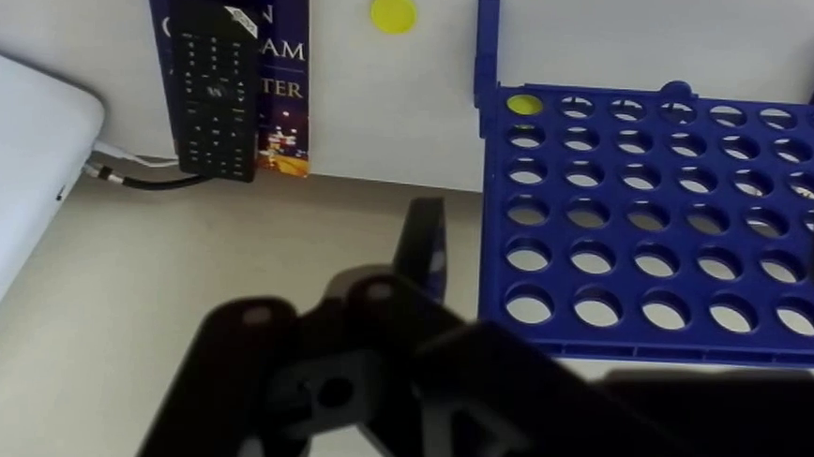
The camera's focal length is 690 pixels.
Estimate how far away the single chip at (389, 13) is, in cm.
48.4
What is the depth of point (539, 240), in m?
0.379
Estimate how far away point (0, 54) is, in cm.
51.2
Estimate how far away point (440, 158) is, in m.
0.586
